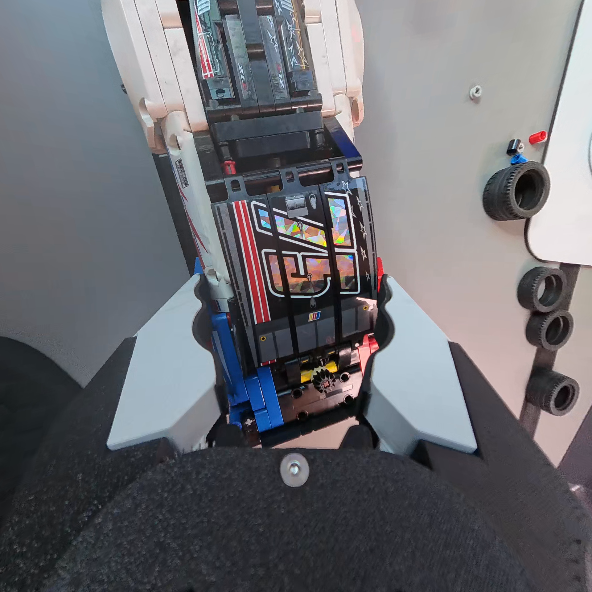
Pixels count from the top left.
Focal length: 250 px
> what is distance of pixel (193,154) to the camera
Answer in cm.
11.4 centimetres
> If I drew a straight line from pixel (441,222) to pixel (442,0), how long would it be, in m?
0.151 metres
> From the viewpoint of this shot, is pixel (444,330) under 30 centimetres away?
yes
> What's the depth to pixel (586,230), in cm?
24.3 centimetres
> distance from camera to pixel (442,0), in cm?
17.4 centimetres
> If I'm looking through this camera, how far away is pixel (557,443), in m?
0.302 metres
